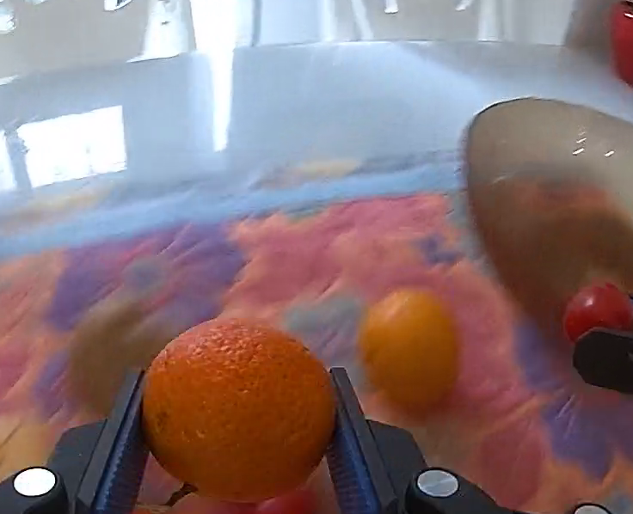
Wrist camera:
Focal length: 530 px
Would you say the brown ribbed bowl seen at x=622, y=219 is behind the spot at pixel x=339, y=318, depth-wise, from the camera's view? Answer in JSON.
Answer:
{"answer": true}
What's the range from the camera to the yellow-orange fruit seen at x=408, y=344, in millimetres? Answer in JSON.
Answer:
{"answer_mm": 235}
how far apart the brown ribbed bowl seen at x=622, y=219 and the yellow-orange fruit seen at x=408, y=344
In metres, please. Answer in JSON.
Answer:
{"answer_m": 0.28}
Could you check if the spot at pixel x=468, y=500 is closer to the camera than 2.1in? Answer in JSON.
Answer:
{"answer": false}
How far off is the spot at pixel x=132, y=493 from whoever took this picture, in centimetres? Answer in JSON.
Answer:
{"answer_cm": 9}
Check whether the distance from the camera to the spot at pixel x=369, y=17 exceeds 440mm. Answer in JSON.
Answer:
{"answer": true}
